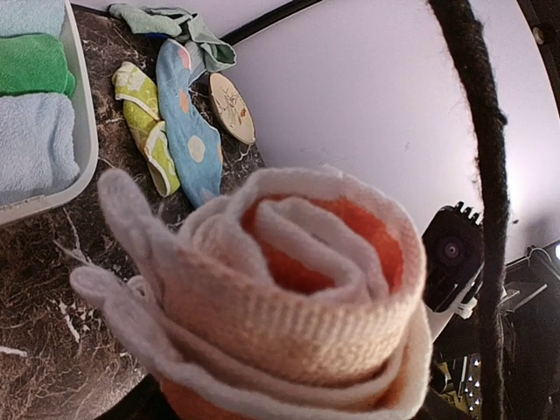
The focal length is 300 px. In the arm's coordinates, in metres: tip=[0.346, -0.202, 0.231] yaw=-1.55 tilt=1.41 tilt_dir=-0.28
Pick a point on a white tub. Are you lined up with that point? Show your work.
White tub: at (86, 146)
Where the gripper would land if lowered vertically: (41, 376)
Offset right in the picture: about -0.074 m (measured parallel to the ground, though from here the point appears right of the landing spot)
Offset up in the picture: about 0.160 m
Picture right, in the arm's axes = (cos(yaw), sin(yaw)) = (cos(-1.55), sin(-1.55)) = (0.021, -1.000)
Picture up, in the arm's axes = (-sin(yaw), cos(yaw)) = (1.000, 0.021)
Move = offset right * picture right + offset up * picture up = -0.074 * (0.021, -1.000) + 0.160 * (1.000, 0.021) = (0.158, 0.077) m
Goal = tip + move = (0.346, -0.202) + (0.158, 0.077) = (0.504, -0.125) m
Length of the move = sqrt(0.158^2 + 0.077^2) = 0.176 m
Lined up (within 0.02 m)? 0.176 >= 0.02, so no
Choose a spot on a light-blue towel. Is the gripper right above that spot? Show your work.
Light-blue towel: at (195, 142)
Where the gripper would land if lowered vertically: (41, 376)
Offset right in the picture: about 0.056 m
Offset up in the picture: about 0.385 m
Picture right, in the arm's axes = (cos(yaw), sin(yaw)) = (cos(-1.55), sin(-1.55)) = (0.021, -1.000)
Picture up, in the arm's axes = (-sin(yaw), cos(yaw)) = (1.000, 0.021)
Move = offset right * picture right + offset up * picture up = 0.056 * (0.021, -1.000) + 0.385 * (1.000, 0.021) = (0.386, -0.048) m
Goal = tip + move = (0.346, -0.202) + (0.386, -0.048) = (0.732, -0.250) m
Length of the move = sqrt(0.386^2 + (-0.048)^2) = 0.389 m
Lined up (within 0.02 m)? 0.389 >= 0.02, so no
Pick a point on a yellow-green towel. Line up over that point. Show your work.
Yellow-green towel: at (135, 87)
Where the gripper would land if lowered vertically: (41, 376)
Offset right in the picture: about -0.076 m (measured parallel to the ground, though from here the point appears right of the landing spot)
Offset up in the picture: about 0.359 m
Picture right, in the arm's axes = (cos(yaw), sin(yaw)) = (cos(-1.55), sin(-1.55)) = (0.021, -1.000)
Picture up, in the arm's axes = (-sin(yaw), cos(yaw)) = (1.000, 0.021)
Move = offset right * picture right + offset up * picture up = -0.076 * (0.021, -1.000) + 0.359 * (1.000, 0.021) = (0.357, 0.084) m
Goal = tip + move = (0.346, -0.202) + (0.357, 0.084) = (0.703, -0.118) m
Length of the move = sqrt(0.357^2 + 0.084^2) = 0.367 m
Lined up already (within 0.02 m)? 0.367 >= 0.02, so no
